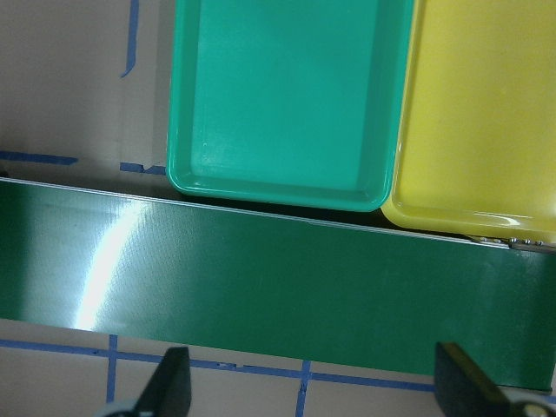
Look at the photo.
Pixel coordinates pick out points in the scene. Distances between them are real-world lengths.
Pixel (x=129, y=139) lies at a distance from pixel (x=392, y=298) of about 34.5 cm.
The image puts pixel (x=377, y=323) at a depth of 42.5 cm.
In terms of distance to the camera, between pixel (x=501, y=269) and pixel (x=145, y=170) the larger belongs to pixel (x=145, y=170).
